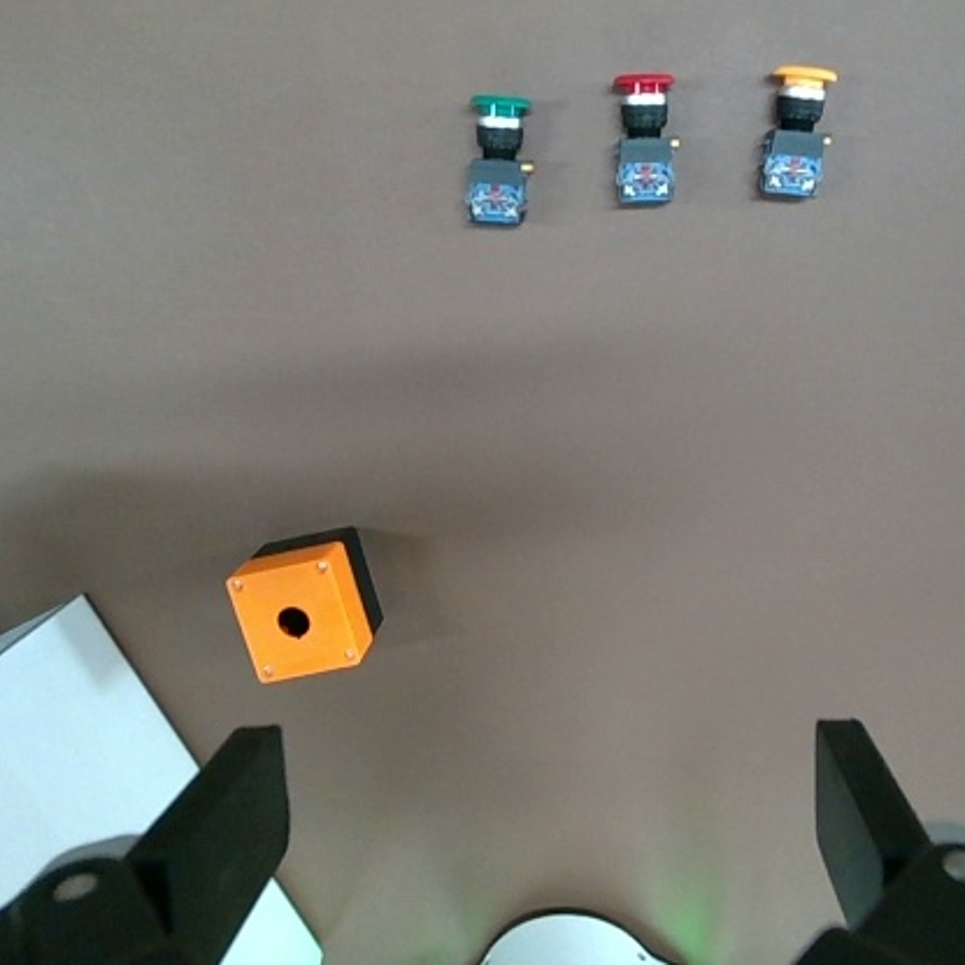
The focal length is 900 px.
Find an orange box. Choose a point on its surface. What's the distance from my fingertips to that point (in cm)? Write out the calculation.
Where the fingertips would meet: pixel (550, 738), depth ≈ 16.4 cm
Orange box: pixel (308, 605), depth ≈ 59.0 cm
Ahead = object depth - fingertip depth = 59.0 - 16.4 = 42.6 cm
Right of the fingertips ≈ -18.7 cm
Down from the fingertips ≈ 6.9 cm
Total distance = √(ahead² + right² + down²) = √(42.6² + (-18.7)² + 6.9²) = 47.0 cm
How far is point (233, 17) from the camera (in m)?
0.567
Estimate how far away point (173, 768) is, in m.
0.661
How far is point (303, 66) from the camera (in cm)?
57.4
